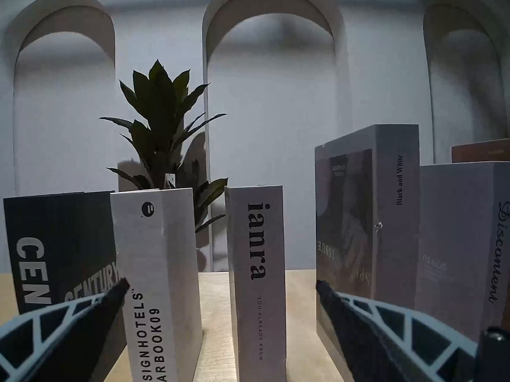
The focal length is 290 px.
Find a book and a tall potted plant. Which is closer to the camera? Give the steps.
Book: at (253, 207), depth ≈ 25.2 cm
Tall potted plant: at (162, 100), depth ≈ 125.9 cm
Comparison: 25.2 < 125.9
Closer: book
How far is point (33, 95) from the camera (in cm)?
174.1
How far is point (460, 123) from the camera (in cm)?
170.2
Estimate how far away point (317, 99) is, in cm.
171.5
